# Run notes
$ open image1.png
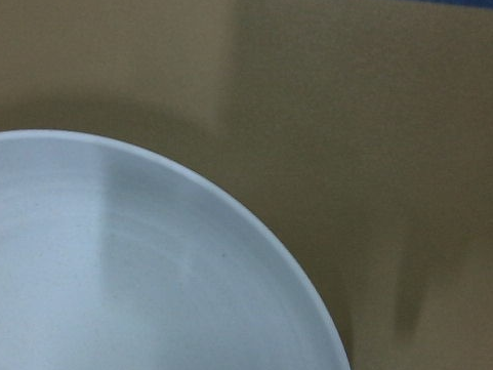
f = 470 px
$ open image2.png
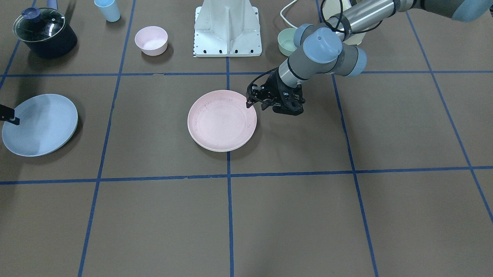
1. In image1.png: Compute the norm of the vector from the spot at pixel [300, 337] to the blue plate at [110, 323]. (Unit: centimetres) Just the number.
7.9
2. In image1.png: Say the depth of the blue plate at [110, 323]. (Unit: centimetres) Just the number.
19.3
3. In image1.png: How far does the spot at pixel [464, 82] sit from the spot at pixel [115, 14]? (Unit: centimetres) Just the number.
13.6
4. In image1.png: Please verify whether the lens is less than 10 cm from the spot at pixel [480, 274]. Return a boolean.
false
